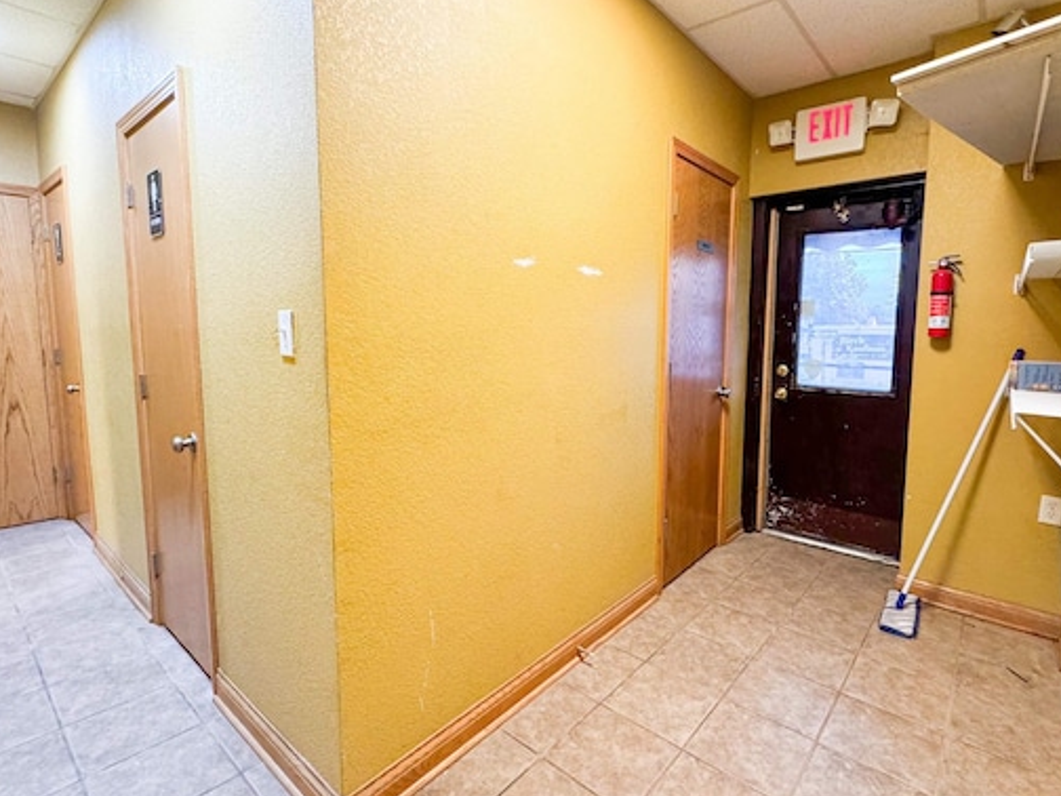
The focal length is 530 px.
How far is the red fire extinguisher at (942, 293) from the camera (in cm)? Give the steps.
Edge pixels: (947, 256), (936, 340)
Physical size ≈ 38.8 cm
Size in pixels = √((947 − 936)² + (340 − 256)²) = 85 px
Depth = focal length × physical size / size in pixels = 530 × 38.8 / 85 = 241.9 cm
